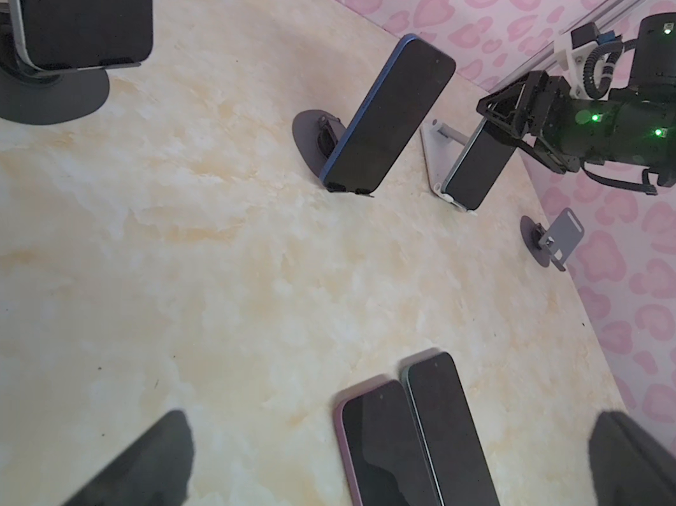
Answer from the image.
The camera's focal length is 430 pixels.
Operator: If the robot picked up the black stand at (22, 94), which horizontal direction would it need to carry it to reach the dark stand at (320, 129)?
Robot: right
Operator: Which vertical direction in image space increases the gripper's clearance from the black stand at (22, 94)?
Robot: down
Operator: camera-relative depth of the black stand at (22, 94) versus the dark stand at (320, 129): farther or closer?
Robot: closer
